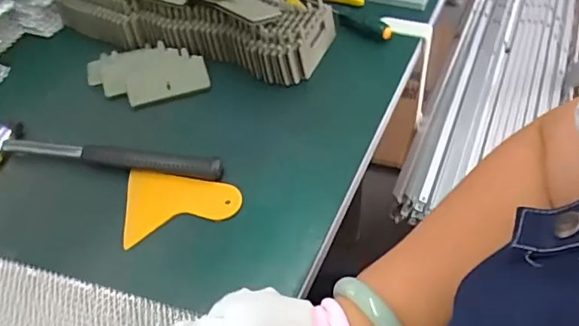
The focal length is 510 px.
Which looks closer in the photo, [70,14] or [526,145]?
[526,145]

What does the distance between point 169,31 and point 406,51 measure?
0.263 meters

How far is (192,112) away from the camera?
1.776 feet

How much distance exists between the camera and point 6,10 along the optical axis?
599 millimetres

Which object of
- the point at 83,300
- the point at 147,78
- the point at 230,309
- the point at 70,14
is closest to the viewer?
the point at 230,309

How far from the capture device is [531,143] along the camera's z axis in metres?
0.357

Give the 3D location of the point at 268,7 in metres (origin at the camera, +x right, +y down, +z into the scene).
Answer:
(-0.023, -0.165, 0.537)

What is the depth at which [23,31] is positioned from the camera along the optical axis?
0.626 metres

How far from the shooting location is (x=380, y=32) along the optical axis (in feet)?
1.838

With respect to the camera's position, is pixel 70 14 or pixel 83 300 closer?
pixel 83 300

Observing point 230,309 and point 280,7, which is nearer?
point 230,309

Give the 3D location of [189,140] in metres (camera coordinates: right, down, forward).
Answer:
(-0.109, -0.025, 0.554)

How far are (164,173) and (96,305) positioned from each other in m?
0.132

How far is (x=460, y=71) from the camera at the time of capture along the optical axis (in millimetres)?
730

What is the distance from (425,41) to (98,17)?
1.225 feet

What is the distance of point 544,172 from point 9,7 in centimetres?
59.2

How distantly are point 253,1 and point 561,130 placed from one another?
328 mm

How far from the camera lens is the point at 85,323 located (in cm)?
37.3

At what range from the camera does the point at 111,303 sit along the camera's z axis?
380mm

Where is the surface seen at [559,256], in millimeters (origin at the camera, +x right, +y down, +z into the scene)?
(118, 41, 222)

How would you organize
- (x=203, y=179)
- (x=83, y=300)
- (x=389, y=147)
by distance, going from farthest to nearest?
(x=389, y=147) → (x=203, y=179) → (x=83, y=300)

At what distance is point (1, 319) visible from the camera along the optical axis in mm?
381
